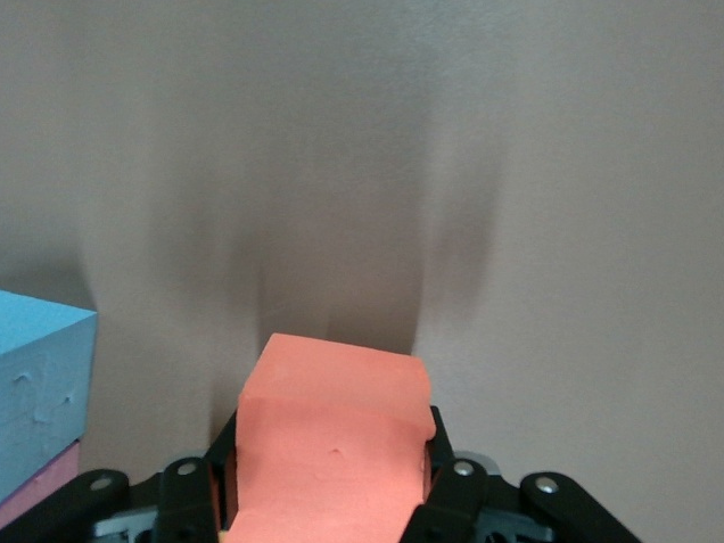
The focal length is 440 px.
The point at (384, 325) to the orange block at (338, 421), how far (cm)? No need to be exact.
About 7 cm
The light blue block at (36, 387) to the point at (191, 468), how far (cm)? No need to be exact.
About 10 cm
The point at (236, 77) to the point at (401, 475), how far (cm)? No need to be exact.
About 16 cm
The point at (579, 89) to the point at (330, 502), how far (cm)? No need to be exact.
About 18 cm
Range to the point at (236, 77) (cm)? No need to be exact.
About 18 cm
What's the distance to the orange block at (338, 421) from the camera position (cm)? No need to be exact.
About 13 cm
